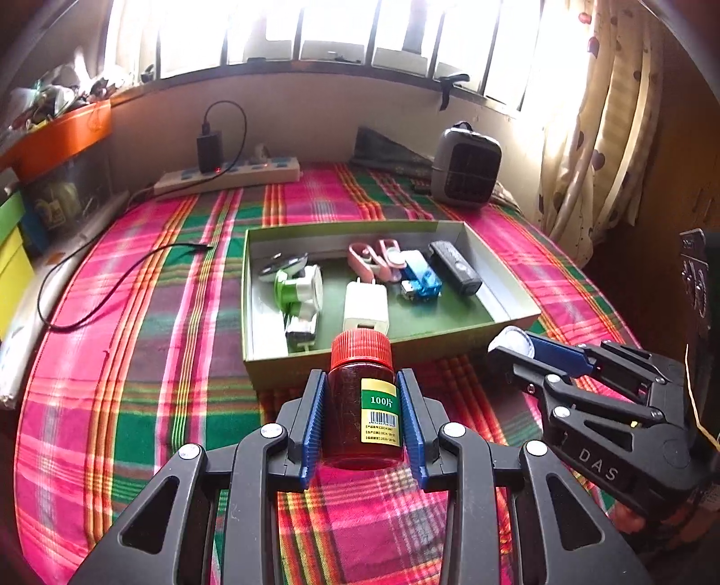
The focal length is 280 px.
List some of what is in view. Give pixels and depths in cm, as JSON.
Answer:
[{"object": "upright amber pill bottle", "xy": [362, 405], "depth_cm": 9.4}, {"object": "plaid cloth", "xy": [134, 360], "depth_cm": 16.4}]

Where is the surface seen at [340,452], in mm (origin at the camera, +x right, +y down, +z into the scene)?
(-7, 51, 88)

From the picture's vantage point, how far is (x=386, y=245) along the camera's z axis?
0.28 meters

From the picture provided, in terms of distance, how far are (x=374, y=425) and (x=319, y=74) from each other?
0.56 m

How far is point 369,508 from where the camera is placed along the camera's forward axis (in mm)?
126

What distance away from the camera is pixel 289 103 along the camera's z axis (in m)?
0.41

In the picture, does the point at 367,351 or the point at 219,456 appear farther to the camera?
the point at 367,351

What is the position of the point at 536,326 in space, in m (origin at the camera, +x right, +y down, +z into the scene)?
(0.184, 0.021, 0.246)

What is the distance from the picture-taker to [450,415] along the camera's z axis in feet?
0.57

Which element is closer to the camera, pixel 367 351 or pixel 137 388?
pixel 367 351

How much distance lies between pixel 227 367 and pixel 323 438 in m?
0.11

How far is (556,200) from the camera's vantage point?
0.50 metres

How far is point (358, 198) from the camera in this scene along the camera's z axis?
398 mm

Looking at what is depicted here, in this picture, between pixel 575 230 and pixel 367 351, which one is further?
pixel 575 230

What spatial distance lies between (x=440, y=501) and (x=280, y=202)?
1.259 feet

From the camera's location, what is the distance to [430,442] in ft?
0.24

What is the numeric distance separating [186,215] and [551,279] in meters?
0.52

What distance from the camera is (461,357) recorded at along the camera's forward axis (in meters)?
0.21
